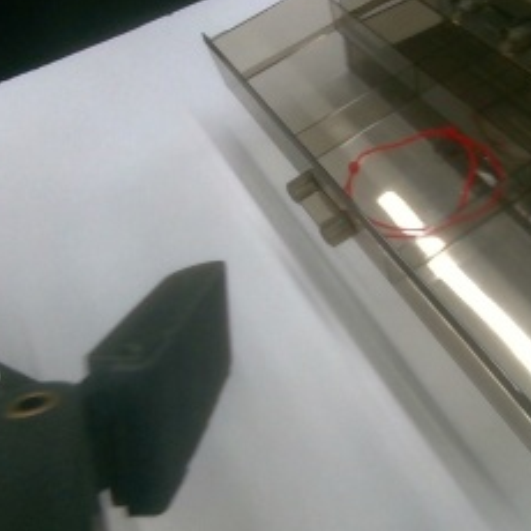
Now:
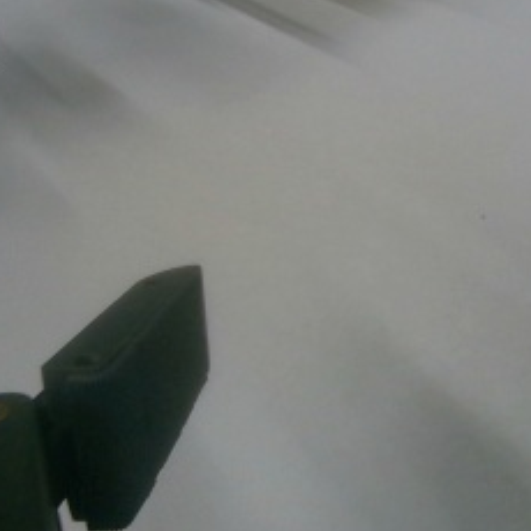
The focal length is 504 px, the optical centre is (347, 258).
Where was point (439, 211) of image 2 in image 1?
out of view
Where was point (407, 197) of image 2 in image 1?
out of view
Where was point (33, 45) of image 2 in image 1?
[72, 326]
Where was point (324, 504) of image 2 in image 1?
out of view
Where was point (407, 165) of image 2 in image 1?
out of view
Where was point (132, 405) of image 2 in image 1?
on the gripper
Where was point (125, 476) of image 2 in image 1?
on the gripper
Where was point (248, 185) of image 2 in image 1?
out of view
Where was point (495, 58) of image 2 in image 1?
out of view
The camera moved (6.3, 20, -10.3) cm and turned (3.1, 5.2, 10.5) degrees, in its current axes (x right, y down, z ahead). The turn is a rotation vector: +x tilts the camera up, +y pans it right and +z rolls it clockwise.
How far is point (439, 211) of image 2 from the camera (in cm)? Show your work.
In image 1: out of view, so can't triangulate
Depth by eye ≈ 19.4 cm
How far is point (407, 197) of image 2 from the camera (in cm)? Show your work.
In image 1: out of view, so can't triangulate
Depth by eye ≈ 20.0 cm
